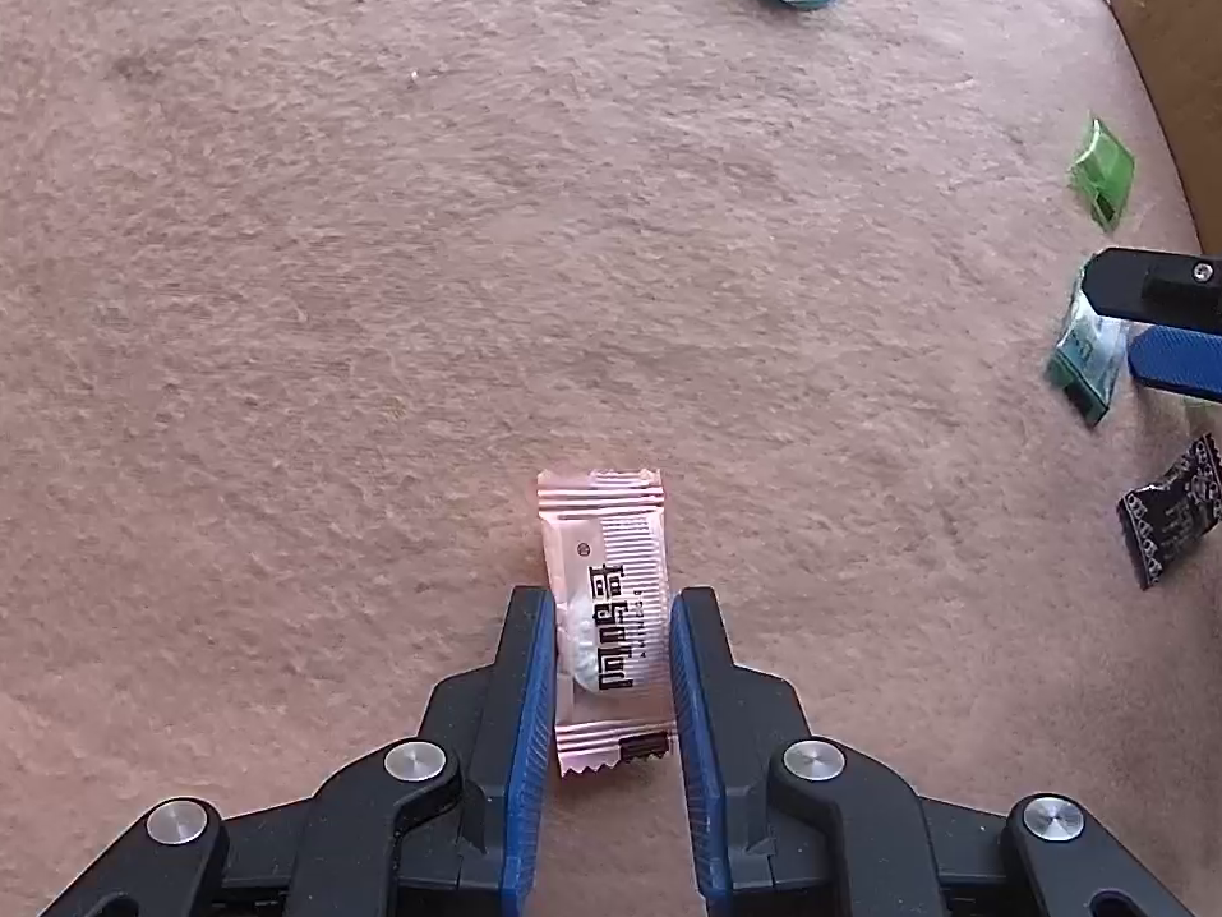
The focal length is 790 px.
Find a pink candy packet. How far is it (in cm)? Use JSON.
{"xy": [603, 519], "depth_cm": 12.7}
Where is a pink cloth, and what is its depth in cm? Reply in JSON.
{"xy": [142, 202], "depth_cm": 12.1}
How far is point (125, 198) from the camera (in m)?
0.12
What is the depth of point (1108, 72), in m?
0.24
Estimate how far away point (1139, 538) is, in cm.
18.6
